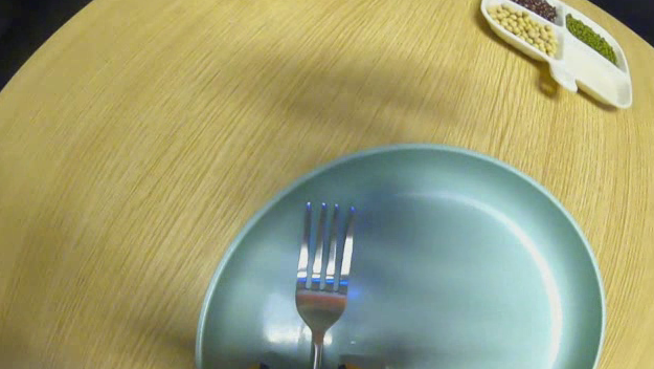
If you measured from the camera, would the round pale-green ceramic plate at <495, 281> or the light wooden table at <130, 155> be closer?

the round pale-green ceramic plate

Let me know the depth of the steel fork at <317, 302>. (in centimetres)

15.5 cm

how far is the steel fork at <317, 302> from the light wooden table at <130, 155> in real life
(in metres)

0.165 m

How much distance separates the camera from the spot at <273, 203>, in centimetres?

15.1 cm

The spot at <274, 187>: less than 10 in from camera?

yes

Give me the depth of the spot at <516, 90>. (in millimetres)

227 mm

